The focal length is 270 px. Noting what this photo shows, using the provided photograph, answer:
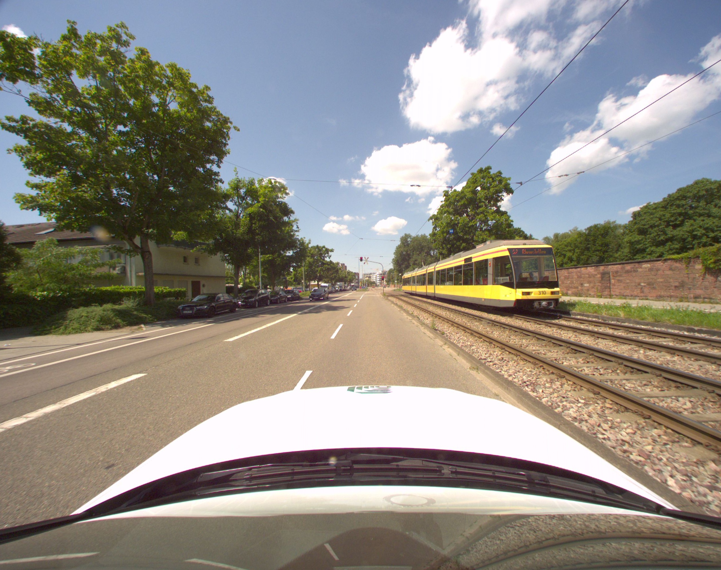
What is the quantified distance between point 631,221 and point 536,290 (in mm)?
66492

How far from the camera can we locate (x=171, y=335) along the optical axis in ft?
31.8

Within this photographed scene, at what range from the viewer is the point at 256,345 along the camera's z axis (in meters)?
7.02

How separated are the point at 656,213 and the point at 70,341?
246ft

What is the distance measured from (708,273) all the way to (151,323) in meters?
26.1

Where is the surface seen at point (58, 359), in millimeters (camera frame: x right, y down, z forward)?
(-7640, 1877, 6715)

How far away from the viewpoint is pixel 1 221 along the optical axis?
11865mm

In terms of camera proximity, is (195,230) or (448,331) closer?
(448,331)

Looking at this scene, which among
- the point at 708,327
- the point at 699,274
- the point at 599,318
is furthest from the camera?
the point at 699,274

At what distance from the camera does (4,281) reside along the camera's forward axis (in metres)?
11.9

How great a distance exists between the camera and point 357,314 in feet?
47.4

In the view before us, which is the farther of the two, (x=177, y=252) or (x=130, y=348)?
(x=177, y=252)

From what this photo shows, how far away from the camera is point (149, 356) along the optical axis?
6206 millimetres

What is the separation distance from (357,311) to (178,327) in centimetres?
908

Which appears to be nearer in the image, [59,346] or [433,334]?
[433,334]

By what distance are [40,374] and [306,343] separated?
5179mm

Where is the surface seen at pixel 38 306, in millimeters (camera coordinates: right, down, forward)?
(-16151, 1134, 13337)

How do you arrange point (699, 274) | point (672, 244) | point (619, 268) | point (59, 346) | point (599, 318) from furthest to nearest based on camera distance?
point (672, 244) > point (619, 268) > point (699, 274) > point (599, 318) > point (59, 346)

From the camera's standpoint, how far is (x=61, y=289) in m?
14.6

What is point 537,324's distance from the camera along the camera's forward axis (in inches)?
391

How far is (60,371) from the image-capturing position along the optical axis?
212 inches

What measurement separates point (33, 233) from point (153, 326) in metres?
30.2

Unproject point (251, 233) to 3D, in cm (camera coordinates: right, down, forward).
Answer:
(-1129, -488, 2670)
